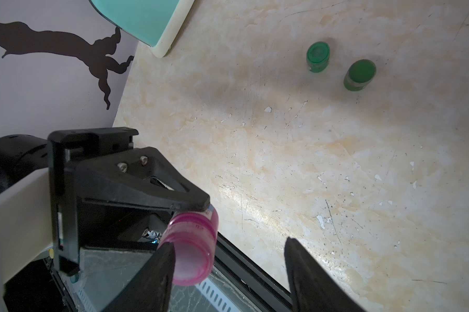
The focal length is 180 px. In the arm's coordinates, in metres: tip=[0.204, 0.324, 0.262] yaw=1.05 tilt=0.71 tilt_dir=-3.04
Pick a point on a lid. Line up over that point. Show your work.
Lid: pixel (193, 251)
Spot straight below the gripper: (290, 193)
Error right in the image ≈ -0.020 m
Error up in the image ≈ -0.002 m
Image right, in the arm's axes = (cos(yaw), sin(yaw)) = (cos(1.05), sin(1.05)) = (0.498, 0.867)
Image up, in the arm's axes = (-sin(yaw), cos(yaw)) = (-0.867, 0.498)
Move = error right · image right + error up · image up = -0.020 · (0.498, 0.867) + (-0.002) · (-0.867, 0.498) = (-0.008, -0.018) m
Target = tip + move = (0.204, 0.324) + (-0.008, -0.018) = (0.196, 0.306) m
Distance to move = √((-0.008)² + (-0.018)²) = 0.01970 m
Lined up to begin with (within 0.02 m)? 0.01970 < 0.02, so yes
